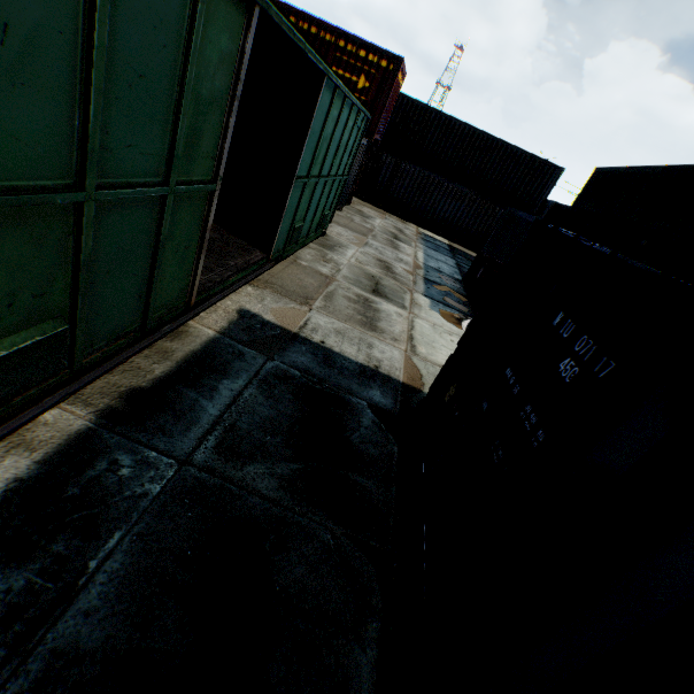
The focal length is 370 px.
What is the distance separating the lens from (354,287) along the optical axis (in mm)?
8492

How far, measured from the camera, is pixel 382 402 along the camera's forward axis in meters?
5.04

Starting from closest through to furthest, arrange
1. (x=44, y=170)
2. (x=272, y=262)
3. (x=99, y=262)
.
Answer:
1. (x=44, y=170)
2. (x=99, y=262)
3. (x=272, y=262)

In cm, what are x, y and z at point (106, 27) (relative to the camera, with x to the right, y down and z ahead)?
(-130, -174, 196)

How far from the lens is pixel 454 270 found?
15.0 m

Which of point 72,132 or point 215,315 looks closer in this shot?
point 72,132

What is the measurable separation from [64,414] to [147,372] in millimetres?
845

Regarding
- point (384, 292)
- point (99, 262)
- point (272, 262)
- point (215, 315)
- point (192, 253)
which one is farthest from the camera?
point (384, 292)

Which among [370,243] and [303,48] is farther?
[370,243]

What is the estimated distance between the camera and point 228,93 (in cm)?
336

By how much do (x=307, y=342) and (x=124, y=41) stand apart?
12.9 ft

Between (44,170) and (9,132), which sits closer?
(9,132)

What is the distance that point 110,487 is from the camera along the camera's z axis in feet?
9.03

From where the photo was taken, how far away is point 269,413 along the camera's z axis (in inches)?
159

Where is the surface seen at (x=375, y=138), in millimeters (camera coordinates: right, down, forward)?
(1212, -8885, 15406)

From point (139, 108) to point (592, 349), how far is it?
3.29 meters

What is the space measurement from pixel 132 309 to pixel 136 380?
726 mm

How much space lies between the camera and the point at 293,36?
3.88 metres

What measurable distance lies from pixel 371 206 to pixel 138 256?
66.6 ft

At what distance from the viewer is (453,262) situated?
16.4 meters

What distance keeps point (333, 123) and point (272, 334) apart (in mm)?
4551

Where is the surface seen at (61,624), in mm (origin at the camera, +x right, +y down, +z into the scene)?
(-1565, 1518, 2061)

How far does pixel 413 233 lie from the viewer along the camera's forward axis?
18.9 meters
